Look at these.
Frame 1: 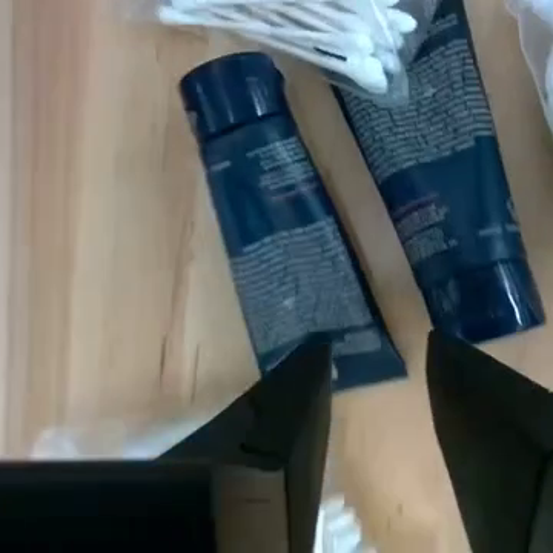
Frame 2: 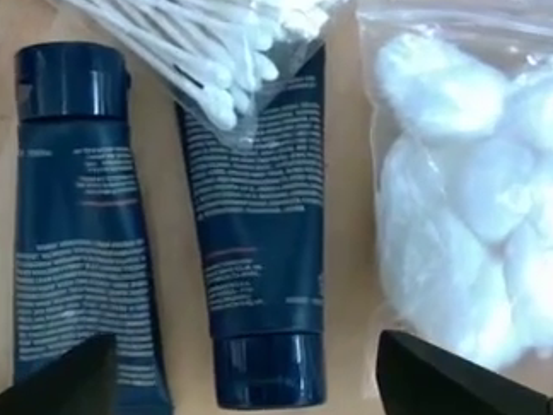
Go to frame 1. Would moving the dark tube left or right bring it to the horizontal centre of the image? left
